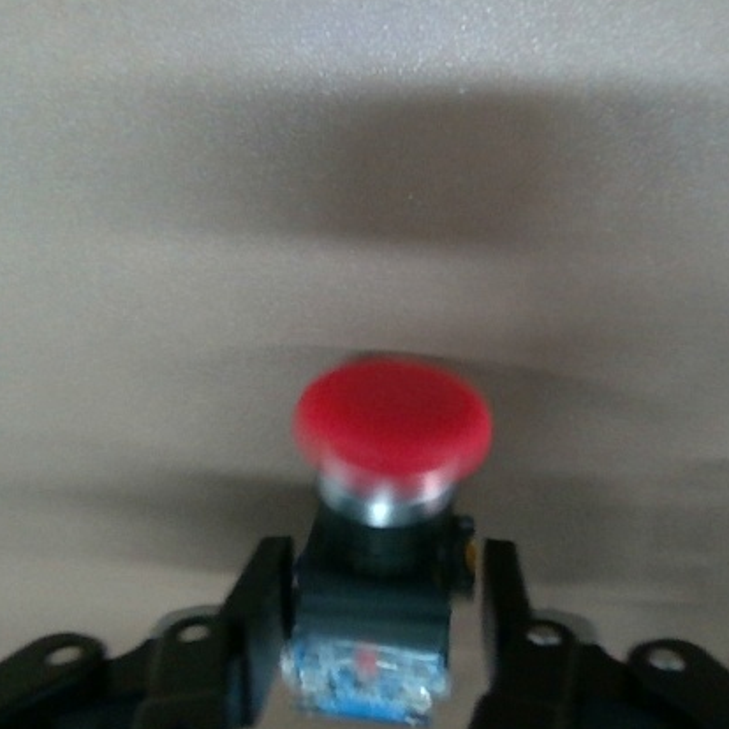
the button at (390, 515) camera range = 132 mm
